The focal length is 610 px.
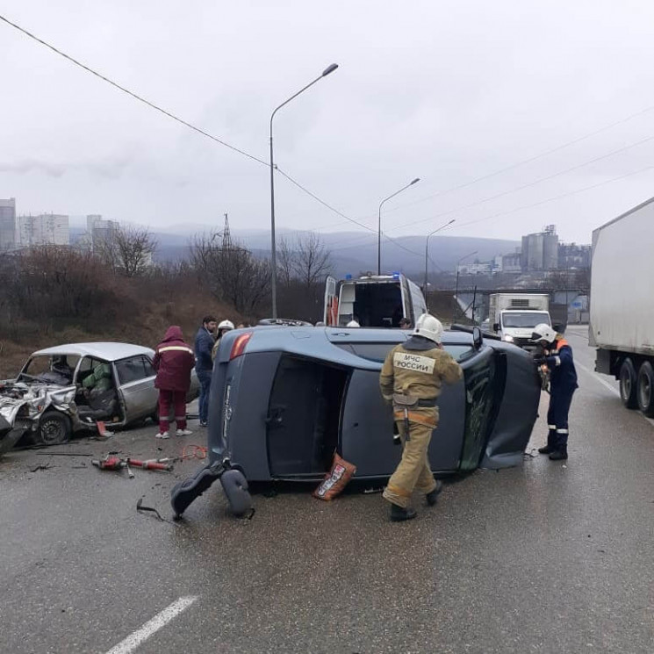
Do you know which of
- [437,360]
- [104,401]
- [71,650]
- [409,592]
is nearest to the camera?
[71,650]

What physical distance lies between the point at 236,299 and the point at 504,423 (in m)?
31.9

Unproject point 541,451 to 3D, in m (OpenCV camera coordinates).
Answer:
(2.48, 1.44, 7.09)

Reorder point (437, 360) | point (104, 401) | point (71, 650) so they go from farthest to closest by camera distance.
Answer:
point (104, 401) > point (437, 360) > point (71, 650)

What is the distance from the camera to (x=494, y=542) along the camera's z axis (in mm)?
4434

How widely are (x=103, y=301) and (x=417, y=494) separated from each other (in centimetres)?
2251

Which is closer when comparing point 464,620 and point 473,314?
point 464,620

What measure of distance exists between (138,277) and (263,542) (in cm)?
3025

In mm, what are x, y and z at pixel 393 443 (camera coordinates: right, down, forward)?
(585, 1024, 5371)

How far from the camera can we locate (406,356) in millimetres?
4844

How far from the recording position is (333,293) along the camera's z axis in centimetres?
1566

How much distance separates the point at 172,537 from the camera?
457cm

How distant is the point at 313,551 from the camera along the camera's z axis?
429 cm

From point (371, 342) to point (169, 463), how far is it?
110 inches

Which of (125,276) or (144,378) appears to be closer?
(144,378)

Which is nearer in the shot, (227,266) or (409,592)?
(409,592)

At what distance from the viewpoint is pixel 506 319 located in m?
23.3

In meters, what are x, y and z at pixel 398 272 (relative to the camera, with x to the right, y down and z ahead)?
(1.94, -1.48, 16.69)

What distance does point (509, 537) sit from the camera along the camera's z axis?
4.53m

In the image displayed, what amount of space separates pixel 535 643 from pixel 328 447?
9.15 ft

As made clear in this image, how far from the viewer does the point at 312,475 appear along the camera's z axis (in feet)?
18.2

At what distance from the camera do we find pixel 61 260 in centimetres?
2478

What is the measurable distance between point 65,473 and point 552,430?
541 cm
